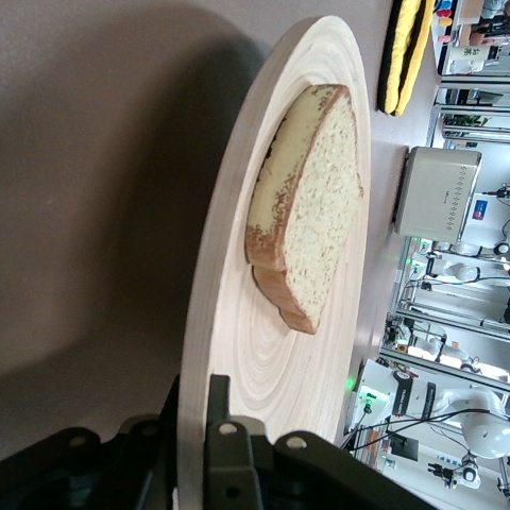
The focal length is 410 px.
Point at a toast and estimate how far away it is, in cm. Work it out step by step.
Position in the image: (307, 213)
Opposite edges: (270, 301), (345, 86)
Apparent span = sqrt((345 - 270)**2 + (301 - 86)**2) = 228 px
True span ~ 11.0 cm
Distance = focal length * true span / apparent span = 410 * 11.0 / 228 = 19.8 cm
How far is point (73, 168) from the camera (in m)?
0.139
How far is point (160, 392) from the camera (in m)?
0.220
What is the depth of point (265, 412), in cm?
24.6
